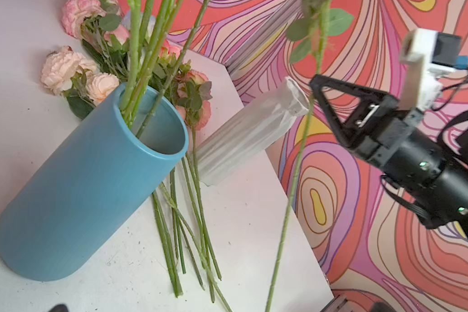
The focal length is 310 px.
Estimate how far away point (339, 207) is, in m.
0.798
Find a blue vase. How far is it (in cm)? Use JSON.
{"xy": [105, 168], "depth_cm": 22.2}
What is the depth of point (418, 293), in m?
0.683
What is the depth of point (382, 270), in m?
0.728
